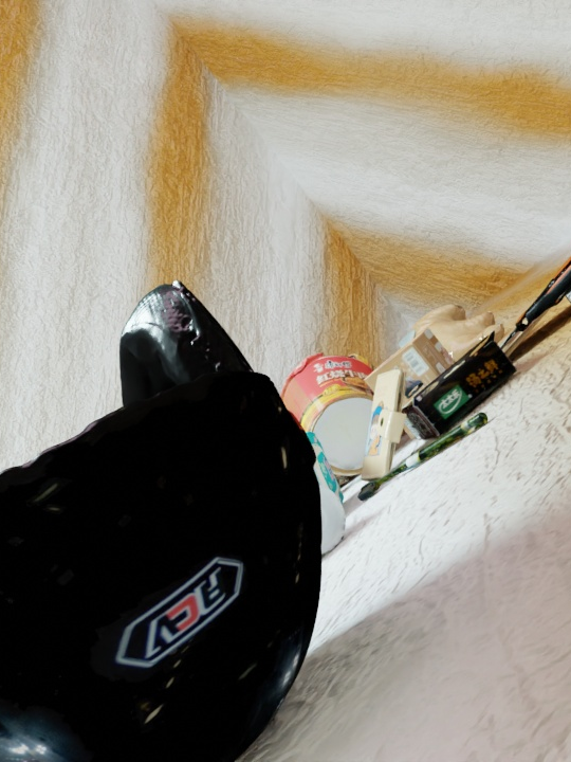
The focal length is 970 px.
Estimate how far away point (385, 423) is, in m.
0.995
